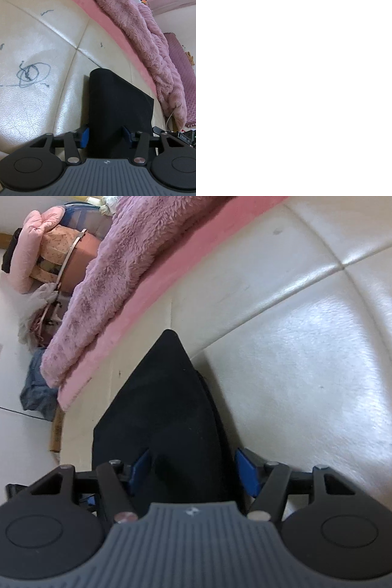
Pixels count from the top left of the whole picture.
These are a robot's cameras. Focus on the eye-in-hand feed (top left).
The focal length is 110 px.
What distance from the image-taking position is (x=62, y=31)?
16.2cm

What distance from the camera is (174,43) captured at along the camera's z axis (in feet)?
5.316

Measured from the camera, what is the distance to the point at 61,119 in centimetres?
13.2

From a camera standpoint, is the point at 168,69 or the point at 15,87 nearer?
the point at 15,87

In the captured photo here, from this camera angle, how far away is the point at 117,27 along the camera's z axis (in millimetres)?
327

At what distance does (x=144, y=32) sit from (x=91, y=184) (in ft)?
1.583

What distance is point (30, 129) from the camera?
0.100 m

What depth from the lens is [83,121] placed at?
0.519ft

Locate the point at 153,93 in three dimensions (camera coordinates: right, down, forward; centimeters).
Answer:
(28.8, -2.4, 53.7)

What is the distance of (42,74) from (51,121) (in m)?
0.058

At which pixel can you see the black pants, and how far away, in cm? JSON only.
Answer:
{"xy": [117, 102], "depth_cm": 16.2}

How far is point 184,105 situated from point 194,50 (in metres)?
1.864

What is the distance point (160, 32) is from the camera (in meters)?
1.045

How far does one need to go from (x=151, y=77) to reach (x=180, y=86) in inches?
9.92

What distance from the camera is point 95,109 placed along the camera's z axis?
0.145m

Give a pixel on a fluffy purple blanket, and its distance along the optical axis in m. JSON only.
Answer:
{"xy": [156, 50], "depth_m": 0.447}

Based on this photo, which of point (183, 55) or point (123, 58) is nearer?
point (123, 58)

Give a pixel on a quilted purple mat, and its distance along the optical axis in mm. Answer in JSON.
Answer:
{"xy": [188, 84], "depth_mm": 1233}

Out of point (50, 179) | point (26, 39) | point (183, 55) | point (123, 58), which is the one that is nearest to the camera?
point (50, 179)

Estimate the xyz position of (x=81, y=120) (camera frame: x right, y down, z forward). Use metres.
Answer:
(-0.024, 0.032, 0.156)
